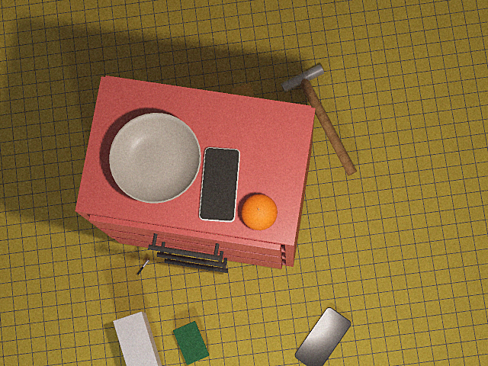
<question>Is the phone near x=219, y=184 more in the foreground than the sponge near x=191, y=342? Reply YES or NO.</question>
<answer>YES</answer>
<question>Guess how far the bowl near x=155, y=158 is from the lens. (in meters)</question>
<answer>2.13 m</answer>
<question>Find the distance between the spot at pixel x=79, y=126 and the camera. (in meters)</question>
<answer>2.61 m</answer>
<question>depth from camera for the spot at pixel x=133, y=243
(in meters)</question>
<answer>2.48 m</answer>
